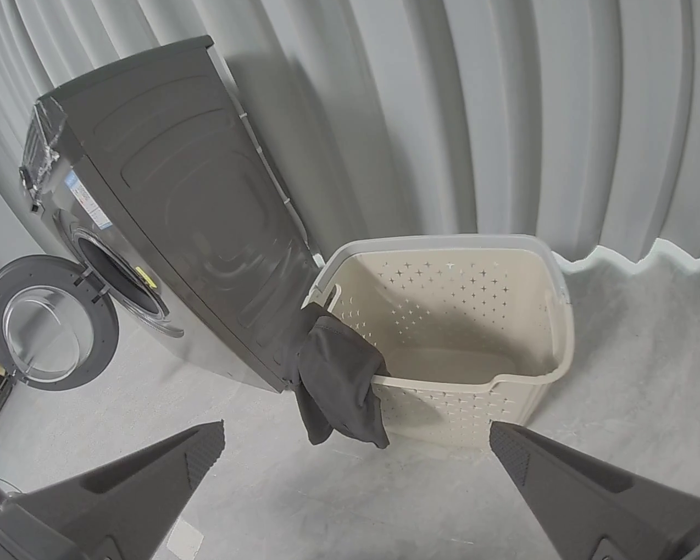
Measured from the camera, the garment at pixel (338, 382) is 34.5 centimeters away.
Measured from the camera, the basket at pixel (526, 300) is 45.7 centimeters away.
Measured from the camera, pixel (361, 349) is 38.1 centimeters away.
Measured from the camera, pixel (119, 372) is 109.8 centimeters away.
Measured from the camera, pixel (557, 280) is 33.4 centimeters away.
Measured from the camera, pixel (470, 60) is 50.3 centimeters away.
From the camera's viewpoint, the farther of pixel (456, 193) and pixel (226, 178) is pixel (456, 193).
The camera is separated from pixel (510, 41) by 42.7 centimeters.
